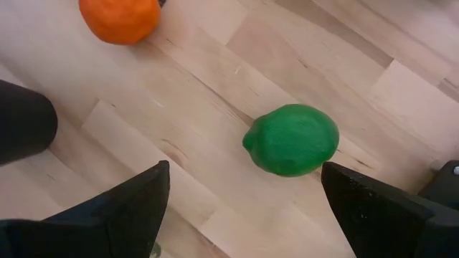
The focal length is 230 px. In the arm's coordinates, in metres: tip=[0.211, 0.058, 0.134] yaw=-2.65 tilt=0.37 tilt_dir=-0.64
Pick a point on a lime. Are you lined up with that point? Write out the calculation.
Lime: pixel (292, 140)
Going straight down, the gripper lands at: (257, 149)
Error right in the image ≈ 0.030 m
Error up in the image ≈ 0.009 m
Image right, in the arm's axes = (cos(yaw), sin(yaw)) = (cos(-2.65), sin(-2.65)) = (-0.882, -0.472)
Image up, in the arm's axes = (-sin(yaw), cos(yaw)) = (0.472, -0.882)
Move = error right × image right + error up × image up = 0.030 × (-0.882, -0.472) + 0.009 × (0.472, -0.882) = (-0.022, -0.022) m
Goal = tip + move = (0.211, 0.058) + (-0.022, -0.022) = (0.189, 0.036) m
Distance to move = √((-0.022)² + (-0.022)²) = 0.031 m
Lined up (within 0.02 m)? 0.031 ≥ 0.02, so no
